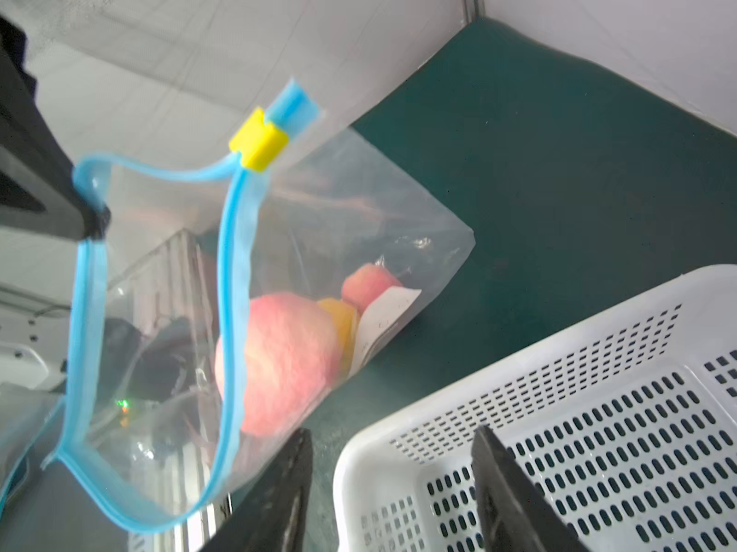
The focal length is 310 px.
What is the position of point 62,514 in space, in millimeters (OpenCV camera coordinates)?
(-452, 330, 485)

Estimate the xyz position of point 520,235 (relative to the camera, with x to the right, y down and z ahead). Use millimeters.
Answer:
(199, -50, 395)

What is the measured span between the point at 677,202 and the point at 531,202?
152mm

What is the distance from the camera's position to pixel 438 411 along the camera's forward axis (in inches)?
9.66

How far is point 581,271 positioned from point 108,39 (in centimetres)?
67.4

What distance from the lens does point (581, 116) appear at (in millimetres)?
438

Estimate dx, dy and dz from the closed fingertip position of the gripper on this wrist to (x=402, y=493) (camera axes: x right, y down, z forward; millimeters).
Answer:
(28, 140, 193)

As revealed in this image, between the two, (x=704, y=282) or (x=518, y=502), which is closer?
(x=518, y=502)

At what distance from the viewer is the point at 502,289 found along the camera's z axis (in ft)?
1.228

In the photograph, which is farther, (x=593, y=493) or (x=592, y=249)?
(x=592, y=249)

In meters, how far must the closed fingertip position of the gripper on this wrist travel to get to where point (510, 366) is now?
0.177

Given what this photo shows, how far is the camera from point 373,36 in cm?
55.4

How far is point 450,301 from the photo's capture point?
0.393m

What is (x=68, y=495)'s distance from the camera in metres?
0.498

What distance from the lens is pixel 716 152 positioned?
1.136 ft

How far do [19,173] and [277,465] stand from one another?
0.467 ft

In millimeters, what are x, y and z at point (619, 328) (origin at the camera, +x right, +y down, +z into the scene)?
(187, 37, 222)

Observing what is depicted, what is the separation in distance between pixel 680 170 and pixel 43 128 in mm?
557

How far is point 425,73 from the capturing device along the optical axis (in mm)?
620

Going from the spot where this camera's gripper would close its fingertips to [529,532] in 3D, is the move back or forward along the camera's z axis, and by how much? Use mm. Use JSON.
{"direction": "back", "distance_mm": 37}

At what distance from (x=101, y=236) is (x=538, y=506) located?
0.177m

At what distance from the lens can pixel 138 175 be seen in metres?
0.142

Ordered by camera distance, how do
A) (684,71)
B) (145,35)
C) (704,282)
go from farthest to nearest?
(145,35), (684,71), (704,282)

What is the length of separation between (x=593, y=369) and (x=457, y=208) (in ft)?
0.864

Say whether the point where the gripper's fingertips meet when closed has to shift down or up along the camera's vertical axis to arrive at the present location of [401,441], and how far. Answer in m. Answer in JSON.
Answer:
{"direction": "down", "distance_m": 0.081}

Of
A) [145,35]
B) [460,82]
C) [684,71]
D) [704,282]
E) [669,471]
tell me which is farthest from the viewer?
[460,82]

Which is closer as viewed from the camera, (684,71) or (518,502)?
(518,502)
